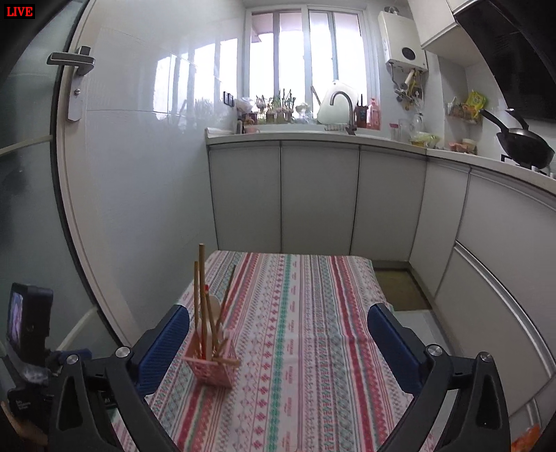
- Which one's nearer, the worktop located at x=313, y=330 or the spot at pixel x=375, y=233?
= worktop located at x=313, y=330
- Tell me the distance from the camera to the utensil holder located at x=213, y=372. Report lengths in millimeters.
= 308
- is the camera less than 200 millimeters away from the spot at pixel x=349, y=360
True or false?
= false
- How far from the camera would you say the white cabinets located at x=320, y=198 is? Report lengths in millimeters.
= 1095
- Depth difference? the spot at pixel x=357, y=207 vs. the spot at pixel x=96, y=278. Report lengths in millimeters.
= 759
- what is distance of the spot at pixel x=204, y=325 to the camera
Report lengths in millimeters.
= 318
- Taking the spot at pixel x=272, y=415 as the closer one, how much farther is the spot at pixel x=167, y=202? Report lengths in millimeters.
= 481
